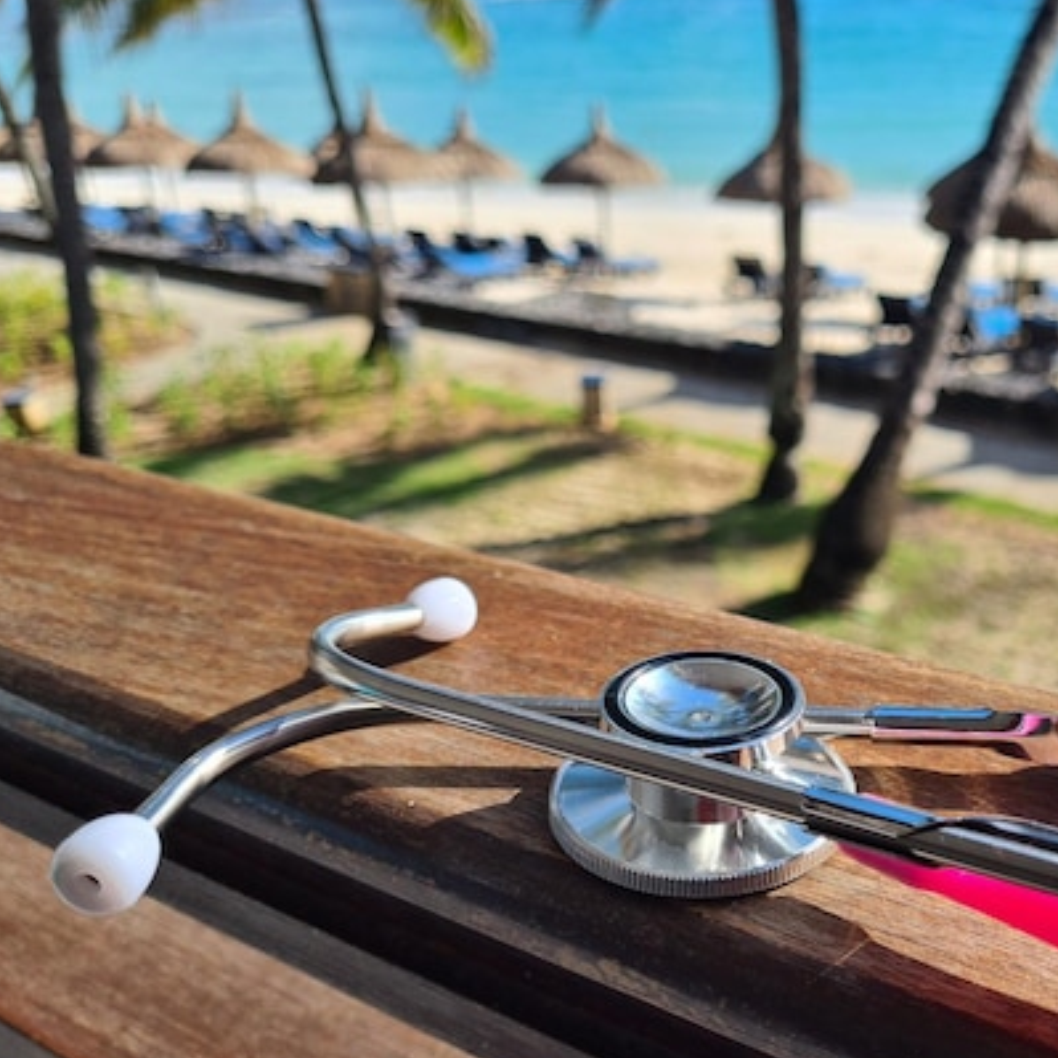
### how far away is the stethoscope binaural tube at [648, 759] from the camera in this shot
a: 0.23 m b: 0.13 m
a: 0.23 m

### nearer the camera? the spot at [229, 690] or the stethoscope chest piece
a: the spot at [229, 690] b: the stethoscope chest piece
b: the stethoscope chest piece

### Distance of the spot at [627, 969] from camera < 0.57 m?
a: No b: Yes
b: Yes

### Where along the depth axis is the white ear tip at [107, 863], counting from the camera?
a: 0.95 m b: 0.48 m c: 0.24 m
c: 0.24 m

### Is the spot at [78, 969] in excess of 0.13 m from the lens?
a: No b: Yes
b: Yes

